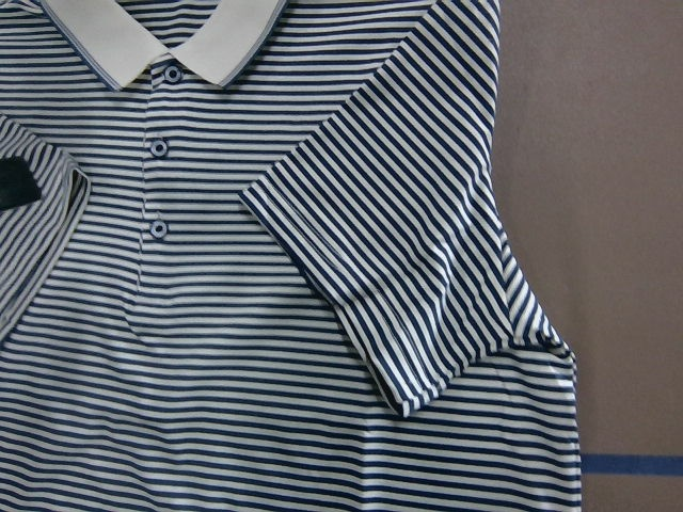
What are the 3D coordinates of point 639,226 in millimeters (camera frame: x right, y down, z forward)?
(156, -15, 259)

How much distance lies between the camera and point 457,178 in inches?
10.52

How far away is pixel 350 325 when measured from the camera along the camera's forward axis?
27.0 centimetres

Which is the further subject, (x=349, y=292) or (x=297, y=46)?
(x=297, y=46)

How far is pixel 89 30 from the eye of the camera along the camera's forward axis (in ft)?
1.05

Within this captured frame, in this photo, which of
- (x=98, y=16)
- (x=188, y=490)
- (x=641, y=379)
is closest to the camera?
(x=641, y=379)

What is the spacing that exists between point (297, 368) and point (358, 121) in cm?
14.6

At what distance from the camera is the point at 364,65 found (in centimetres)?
29.3

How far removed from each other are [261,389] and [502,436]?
132 mm

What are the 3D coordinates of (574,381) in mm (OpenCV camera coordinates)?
(117, 64, 250)

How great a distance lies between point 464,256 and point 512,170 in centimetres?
5.7

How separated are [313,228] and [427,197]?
6.7 centimetres

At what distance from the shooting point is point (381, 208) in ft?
0.91

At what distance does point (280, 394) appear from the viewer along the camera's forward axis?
27.8cm

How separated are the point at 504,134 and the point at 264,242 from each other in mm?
151

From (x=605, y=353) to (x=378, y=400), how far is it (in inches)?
4.75

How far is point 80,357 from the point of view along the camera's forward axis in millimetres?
302

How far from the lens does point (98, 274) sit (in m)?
0.31

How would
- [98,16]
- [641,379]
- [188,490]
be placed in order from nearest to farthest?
[641,379]
[188,490]
[98,16]

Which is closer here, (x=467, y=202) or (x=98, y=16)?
(x=467, y=202)

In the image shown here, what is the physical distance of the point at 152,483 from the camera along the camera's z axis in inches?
11.24

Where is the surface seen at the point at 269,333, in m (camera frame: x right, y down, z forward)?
(-0.042, 0.045, 0.283)

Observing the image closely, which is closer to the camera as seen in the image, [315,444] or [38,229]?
[315,444]
